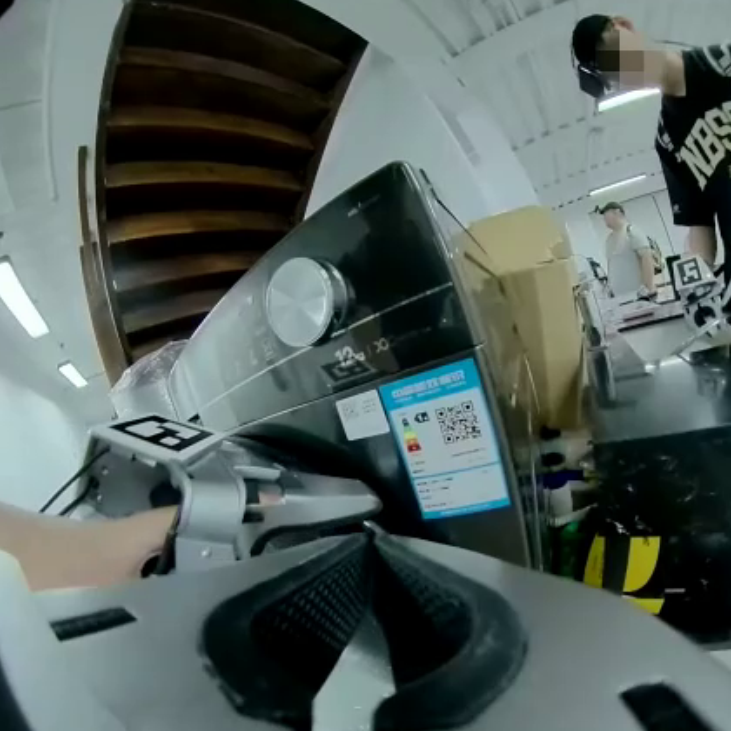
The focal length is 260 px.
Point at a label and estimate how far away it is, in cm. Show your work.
Pixel: (437, 427)
Opposite edges: (401, 455), (493, 429)
Apparent size = sqrt((493 - 401)**2 + (455 - 429)**2) = 96 px
Physical size ~ 6.6 cm
Depth = focal length * physical size / apparent size = 260 * 6.6 / 96 = 17.9 cm
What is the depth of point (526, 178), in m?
1.393
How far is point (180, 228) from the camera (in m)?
1.038
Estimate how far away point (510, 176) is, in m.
1.260
